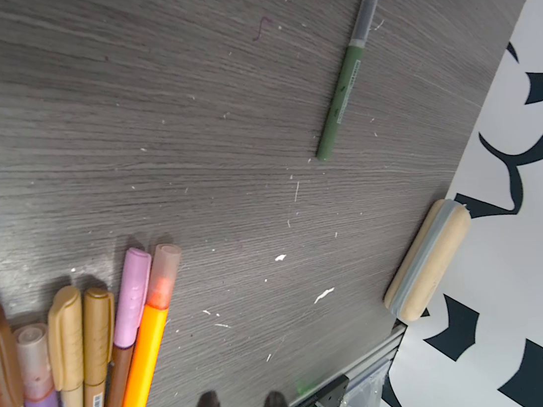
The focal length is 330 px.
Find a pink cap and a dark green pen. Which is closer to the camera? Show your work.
Pink cap: pixel (135, 272), depth ≈ 18.6 cm
Dark green pen: pixel (363, 21), depth ≈ 23.5 cm
Depths: 18.6 < 23.5
Answer: pink cap
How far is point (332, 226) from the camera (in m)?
0.330
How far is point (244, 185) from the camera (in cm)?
23.1
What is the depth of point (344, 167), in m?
0.304
